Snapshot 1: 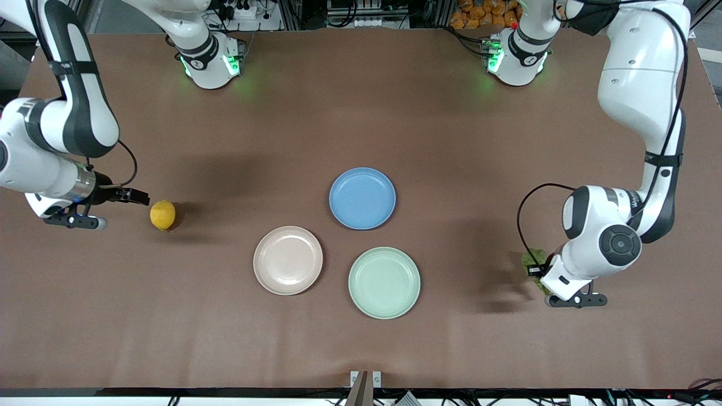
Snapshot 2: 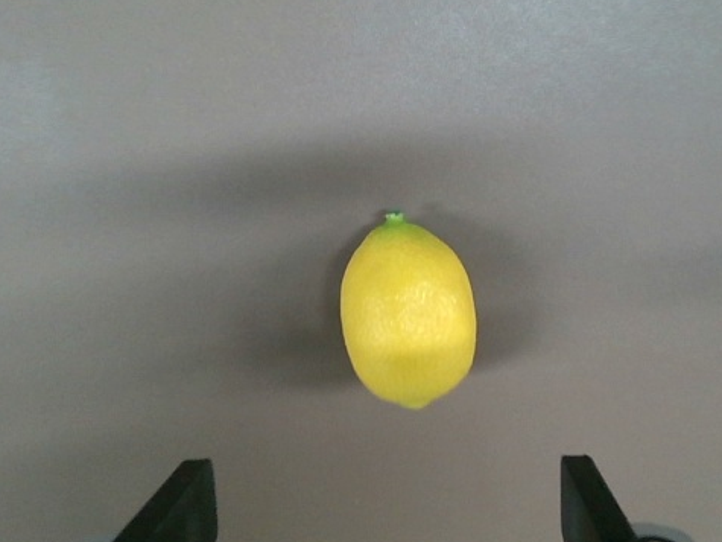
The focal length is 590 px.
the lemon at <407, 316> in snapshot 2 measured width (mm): 73
